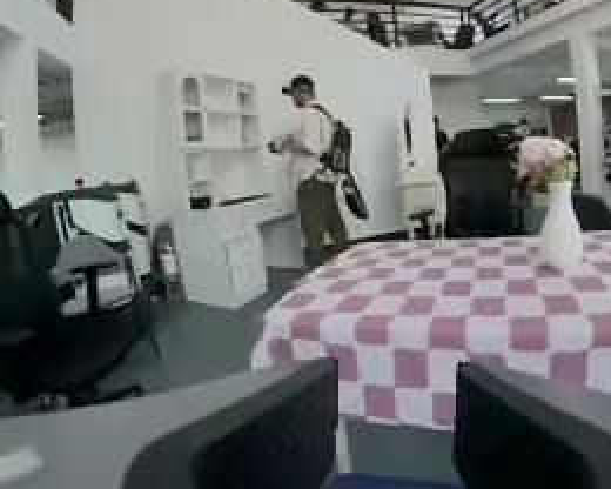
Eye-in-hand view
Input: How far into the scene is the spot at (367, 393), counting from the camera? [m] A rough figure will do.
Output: 0.7
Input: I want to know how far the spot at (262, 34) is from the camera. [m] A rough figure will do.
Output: 3.0
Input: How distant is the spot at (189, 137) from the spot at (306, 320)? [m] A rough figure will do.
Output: 2.4
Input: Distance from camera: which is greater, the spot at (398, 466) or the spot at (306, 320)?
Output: spot at (398, 466)
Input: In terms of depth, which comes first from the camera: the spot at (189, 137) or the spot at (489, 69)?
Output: spot at (189, 137)
